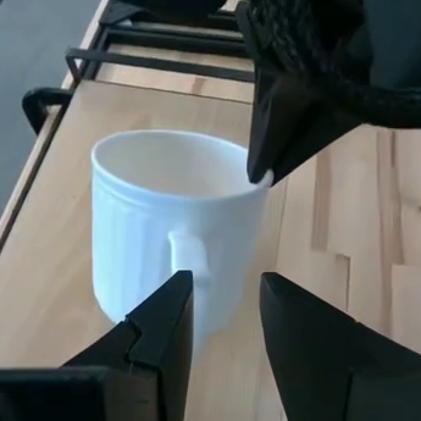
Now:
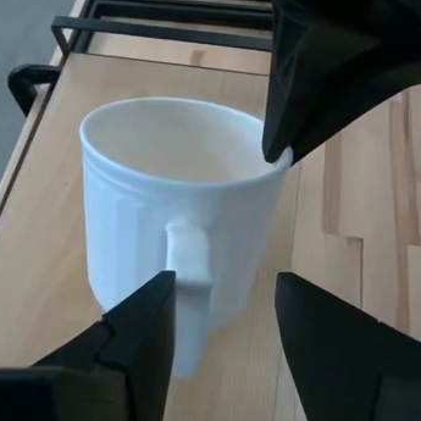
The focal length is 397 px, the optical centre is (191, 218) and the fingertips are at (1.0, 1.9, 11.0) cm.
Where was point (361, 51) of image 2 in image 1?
[318, 97]
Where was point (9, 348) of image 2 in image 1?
[15, 348]
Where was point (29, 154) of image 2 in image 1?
[41, 170]
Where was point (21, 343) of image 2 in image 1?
[27, 344]
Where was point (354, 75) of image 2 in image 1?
[320, 113]
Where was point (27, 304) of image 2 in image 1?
[34, 307]
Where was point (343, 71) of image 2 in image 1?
[311, 110]
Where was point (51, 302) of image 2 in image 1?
[57, 304]
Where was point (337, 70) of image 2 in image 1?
[306, 109]
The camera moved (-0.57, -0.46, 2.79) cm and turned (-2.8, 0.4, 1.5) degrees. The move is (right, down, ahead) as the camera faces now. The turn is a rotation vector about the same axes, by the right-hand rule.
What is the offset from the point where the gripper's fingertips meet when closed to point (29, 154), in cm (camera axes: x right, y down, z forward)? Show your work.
Same point in image 1: (41, 170)
Lens distortion: small
Corrected for the turn = (41, 170) rotated by (2.8, -0.4, -1.5) degrees = (35, 154)
Disparity in x = 35 - 29 = 6 px, too small to triangulate
Estimated depth ≈ 29.4 cm
Right of the camera = (x - centre x) · depth / focal length = (29 - 191) · 29.4 / 397 = -12.0 cm
Down from the camera = (y - centre y) · depth / focal length = (154 - 218) · 29.4 / 397 = -4.7 cm
From the fingertips = (right, down, depth) - fingertips = (-12.0, -4.7, 29.4) - (1.0, 1.9, 11.0) = (-13.0, -6.6, 18.4) cm
Between the fingers? no
